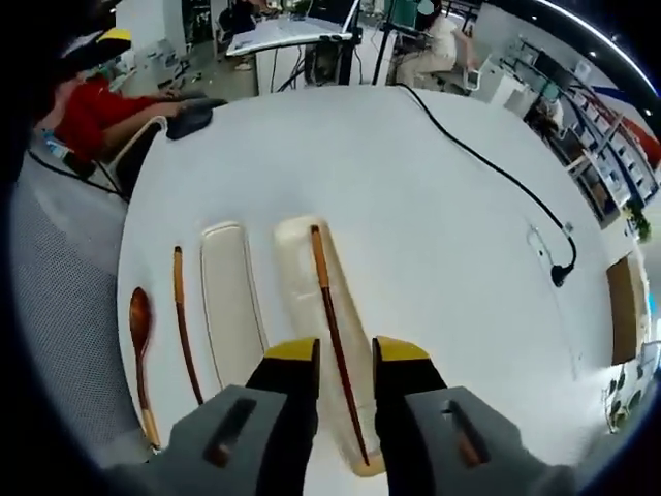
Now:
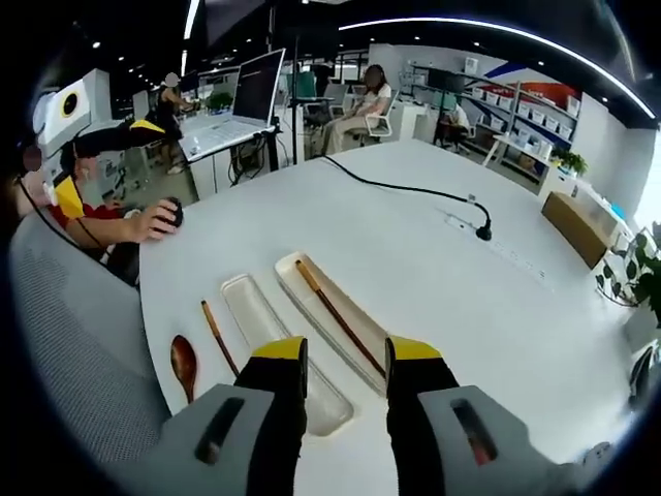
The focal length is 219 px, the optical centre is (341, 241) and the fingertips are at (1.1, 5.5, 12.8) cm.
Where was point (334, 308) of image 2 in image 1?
[333, 310]
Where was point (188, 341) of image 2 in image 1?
[147, 299]
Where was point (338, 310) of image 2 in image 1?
[336, 314]
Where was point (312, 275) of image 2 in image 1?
[325, 255]
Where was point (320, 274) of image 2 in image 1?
[334, 257]
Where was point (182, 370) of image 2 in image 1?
[136, 332]
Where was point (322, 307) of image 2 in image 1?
[319, 305]
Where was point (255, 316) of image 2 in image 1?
[227, 290]
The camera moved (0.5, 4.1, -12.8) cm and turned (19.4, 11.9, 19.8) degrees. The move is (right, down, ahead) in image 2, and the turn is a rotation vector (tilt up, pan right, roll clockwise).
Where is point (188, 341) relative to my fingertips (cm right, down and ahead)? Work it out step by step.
Same point in image 1: (147, 299)
Lens distortion: too large to triangulate
Depth by eye ~ 20.1 cm
Right of the camera ~ -19.1 cm
Down from the camera ~ 12.5 cm
Offset = (right, down, depth) - fingertips = (-19.1, 12.5, 20.1) - (1.1, 5.5, 12.8) = (-20.2, 7.0, 7.3) cm
Between the fingers? no
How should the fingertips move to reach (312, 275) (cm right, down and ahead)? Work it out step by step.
Same point in image 1: (325, 255)
Lens distortion: small
With the camera's turn undone = (325, 255) rotated by (-19.4, -11.9, -19.8) degrees = (295, 349)
Parallax in y = 349 - 275 = 74 px
Pixels from centre = 349 - 241 = 108 px
Depth = (focal length * move down - pixels from centre * move ahead) / parallax = (219 * 4.1 - 108 * (-12.8)) / 74 = (897.9 - (-1382.4)) / 74 = 2280.3 / 74 = 30.8 cm
Right of the camera ~ -4.2 cm
Down from the camera ~ 4.9 cm
Offset = (right, down, depth) - fingertips = (-4.2, 4.9, 30.8) - (1.1, 5.5, 12.8) = (-5.3, -0.6, 18.0) cm
Between the fingers? no
